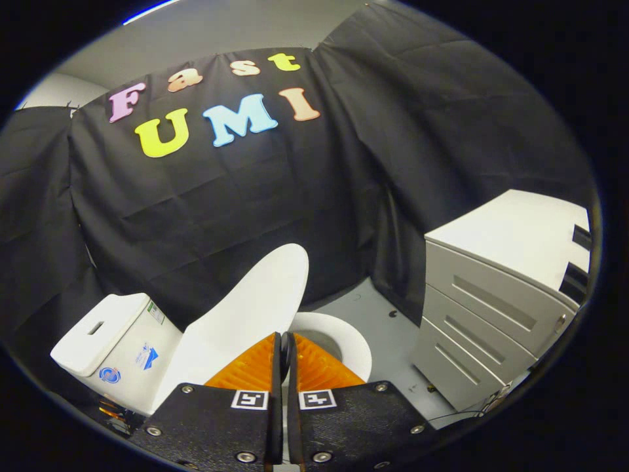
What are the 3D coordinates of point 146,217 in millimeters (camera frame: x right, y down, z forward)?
(-868, -121, 868)

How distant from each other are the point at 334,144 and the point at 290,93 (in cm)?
47.4

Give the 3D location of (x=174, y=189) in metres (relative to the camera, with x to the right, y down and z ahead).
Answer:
(-0.716, -0.288, 0.923)

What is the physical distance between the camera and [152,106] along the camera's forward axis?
2.587 ft

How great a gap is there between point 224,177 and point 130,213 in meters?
0.57

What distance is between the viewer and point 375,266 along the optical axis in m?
1.26

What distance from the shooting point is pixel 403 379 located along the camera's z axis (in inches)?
21.30

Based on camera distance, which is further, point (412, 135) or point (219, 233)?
point (219, 233)

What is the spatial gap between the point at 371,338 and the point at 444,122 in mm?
1092

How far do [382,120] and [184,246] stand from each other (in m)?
1.24

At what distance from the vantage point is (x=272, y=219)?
1109 millimetres

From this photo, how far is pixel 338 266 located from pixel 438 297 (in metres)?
0.89

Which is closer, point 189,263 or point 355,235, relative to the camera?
point 189,263

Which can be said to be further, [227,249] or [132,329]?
[227,249]

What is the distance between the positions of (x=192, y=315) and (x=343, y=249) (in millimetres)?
1003

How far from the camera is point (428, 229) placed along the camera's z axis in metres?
0.89

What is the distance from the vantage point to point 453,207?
2.518 ft

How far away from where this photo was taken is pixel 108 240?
0.74 m

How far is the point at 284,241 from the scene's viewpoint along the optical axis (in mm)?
1142

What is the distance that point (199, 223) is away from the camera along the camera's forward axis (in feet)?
3.24

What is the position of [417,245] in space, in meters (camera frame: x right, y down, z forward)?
(0.518, 0.049, 0.994)
